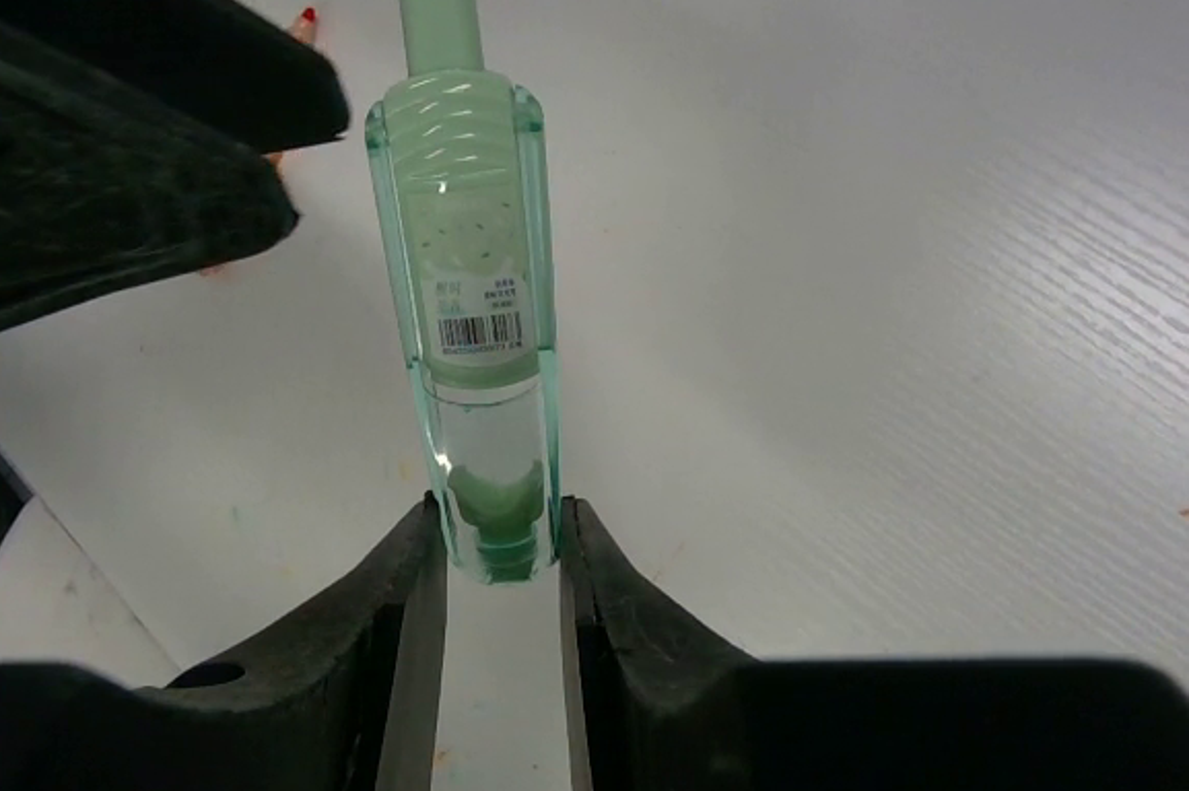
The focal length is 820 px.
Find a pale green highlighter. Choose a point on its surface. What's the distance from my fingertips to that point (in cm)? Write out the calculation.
Where the fingertips would meet: at (505, 517), depth ≈ 14.9 cm
Pale green highlighter: at (454, 136), depth ≈ 12.1 cm
Ahead = object depth − fingertip depth = 12.1 − 14.9 = -2.8 cm
Right of the fingertips ≈ -0.7 cm
Down from the fingertips ≈ -6.0 cm
Straight-line distance = √(ahead² + right² + down²) = √((-2.8)² + (-0.7)² + (-6.0)²) = 6.7 cm
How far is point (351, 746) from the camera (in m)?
0.07
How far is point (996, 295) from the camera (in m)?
0.23
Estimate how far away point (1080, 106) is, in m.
0.22
